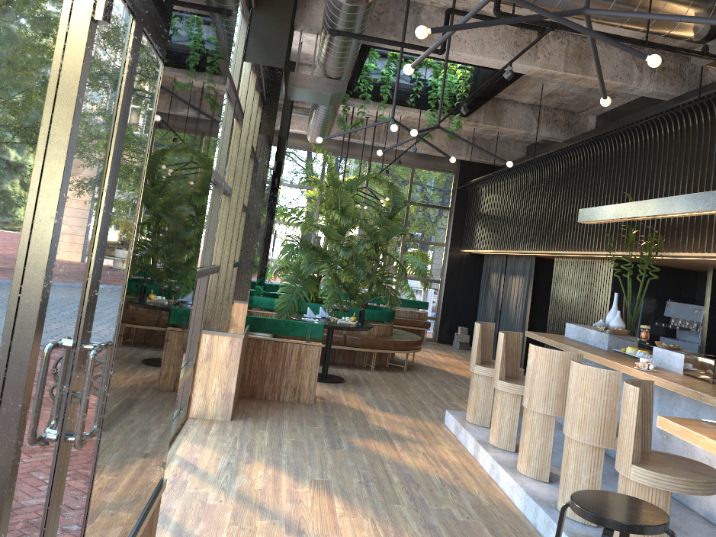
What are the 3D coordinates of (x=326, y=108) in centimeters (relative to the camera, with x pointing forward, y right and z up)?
(891, -42, 212)

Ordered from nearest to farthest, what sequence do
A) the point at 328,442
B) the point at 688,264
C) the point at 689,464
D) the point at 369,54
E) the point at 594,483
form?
1. the point at 689,464
2. the point at 594,483
3. the point at 328,442
4. the point at 688,264
5. the point at 369,54

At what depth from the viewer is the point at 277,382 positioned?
740 centimetres

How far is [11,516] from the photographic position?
1402 millimetres

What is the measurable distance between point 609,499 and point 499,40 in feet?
18.2

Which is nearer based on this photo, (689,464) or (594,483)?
(689,464)

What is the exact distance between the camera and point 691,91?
7259mm

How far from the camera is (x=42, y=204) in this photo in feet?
4.55

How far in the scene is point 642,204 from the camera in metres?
5.93

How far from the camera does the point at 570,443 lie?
14.5 feet

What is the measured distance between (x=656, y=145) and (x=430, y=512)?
4.62 meters

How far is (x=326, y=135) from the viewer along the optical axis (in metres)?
11.2

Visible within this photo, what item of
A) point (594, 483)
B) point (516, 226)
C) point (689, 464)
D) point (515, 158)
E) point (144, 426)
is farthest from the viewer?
point (515, 158)

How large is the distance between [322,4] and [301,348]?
3682 millimetres

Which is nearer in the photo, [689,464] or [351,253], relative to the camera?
[689,464]

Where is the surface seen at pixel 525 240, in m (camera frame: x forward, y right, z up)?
(10.67, 2.69, 0.44)

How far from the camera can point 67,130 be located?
1.39 m

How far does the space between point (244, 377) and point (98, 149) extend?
617cm

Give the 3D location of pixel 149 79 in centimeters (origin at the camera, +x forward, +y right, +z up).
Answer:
(140, -43, 39)

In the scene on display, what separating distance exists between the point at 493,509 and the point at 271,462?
1.68 meters

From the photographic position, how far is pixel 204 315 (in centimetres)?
632

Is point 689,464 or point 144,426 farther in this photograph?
point 689,464

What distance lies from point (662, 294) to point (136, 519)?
8183mm
